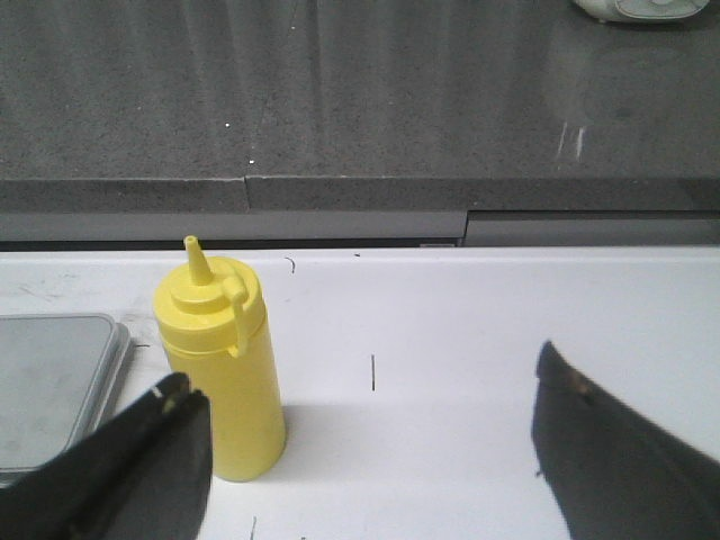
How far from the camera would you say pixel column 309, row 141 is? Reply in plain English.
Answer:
Somewhere near 582 mm.
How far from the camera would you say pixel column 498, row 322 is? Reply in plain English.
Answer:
Somewhere near 513 mm.
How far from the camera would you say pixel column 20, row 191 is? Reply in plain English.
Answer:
Somewhere near 536 mm.
